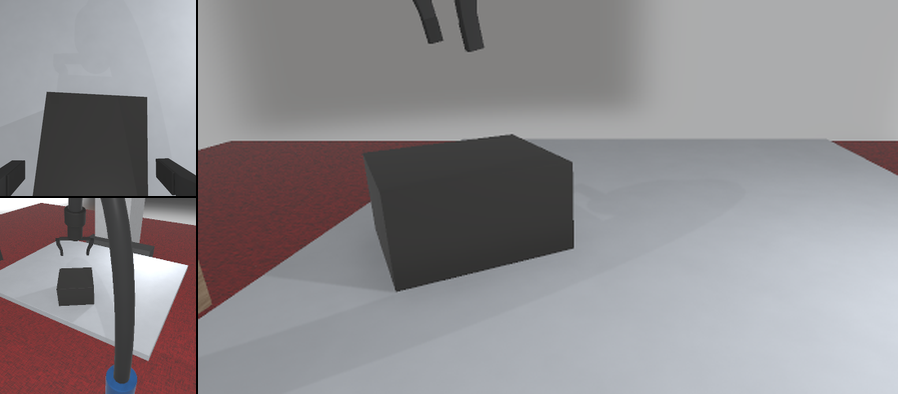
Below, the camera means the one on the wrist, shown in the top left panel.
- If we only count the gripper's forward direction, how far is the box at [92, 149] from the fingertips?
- Estimated 10.4 cm.
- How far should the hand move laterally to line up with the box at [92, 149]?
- 0.3 cm right to line up with the box at [92, 149].
